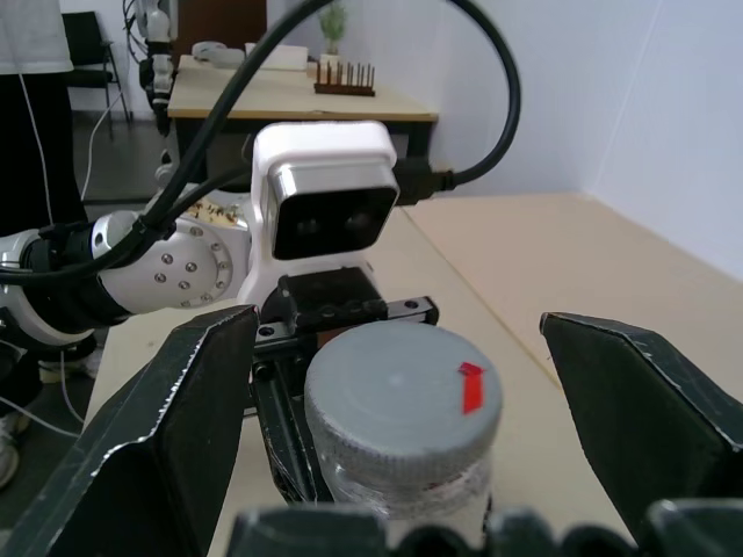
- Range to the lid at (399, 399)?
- 9.9 centimetres
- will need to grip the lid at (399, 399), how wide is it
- 4.2 centimetres
